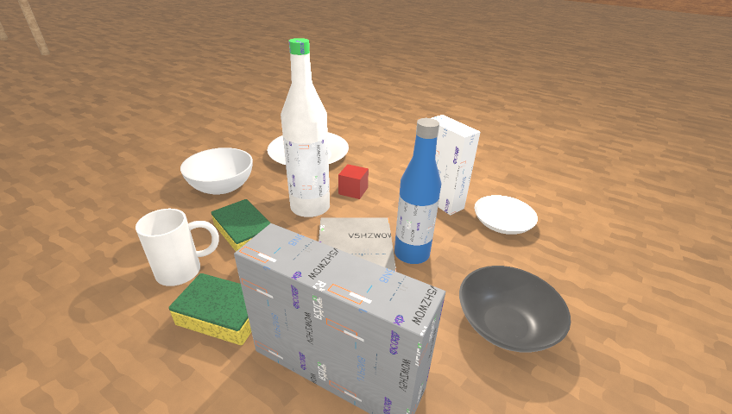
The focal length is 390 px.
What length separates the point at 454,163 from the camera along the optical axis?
2.268 ft

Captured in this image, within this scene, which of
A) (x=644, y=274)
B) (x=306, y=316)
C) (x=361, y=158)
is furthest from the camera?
(x=361, y=158)

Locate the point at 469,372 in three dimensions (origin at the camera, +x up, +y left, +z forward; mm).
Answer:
(-203, -127, 483)

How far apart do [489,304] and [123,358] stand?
1.591 feet

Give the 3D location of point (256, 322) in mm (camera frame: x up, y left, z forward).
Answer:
(-133, 126, 456)

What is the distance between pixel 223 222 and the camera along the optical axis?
66.2 cm

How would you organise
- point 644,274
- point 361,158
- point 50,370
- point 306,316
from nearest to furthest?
point 306,316 → point 50,370 → point 644,274 → point 361,158

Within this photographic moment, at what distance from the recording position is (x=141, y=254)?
2.089 feet

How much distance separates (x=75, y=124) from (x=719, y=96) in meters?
2.006

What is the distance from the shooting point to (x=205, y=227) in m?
0.582

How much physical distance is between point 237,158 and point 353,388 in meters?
0.569

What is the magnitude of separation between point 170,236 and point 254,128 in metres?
0.562

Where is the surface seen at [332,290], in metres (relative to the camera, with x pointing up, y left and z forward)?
(-0.077, 0.031, 0.364)

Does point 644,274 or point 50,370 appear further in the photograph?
point 644,274

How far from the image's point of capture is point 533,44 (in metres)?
1.903

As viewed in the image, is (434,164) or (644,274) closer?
(434,164)

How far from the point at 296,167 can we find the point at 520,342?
17.04 inches

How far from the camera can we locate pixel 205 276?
1.814ft

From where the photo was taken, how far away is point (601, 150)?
38.87 inches

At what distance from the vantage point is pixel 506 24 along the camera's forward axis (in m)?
2.290

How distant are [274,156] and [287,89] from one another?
0.499m

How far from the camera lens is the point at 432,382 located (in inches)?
18.52

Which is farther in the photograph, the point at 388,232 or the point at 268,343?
the point at 388,232
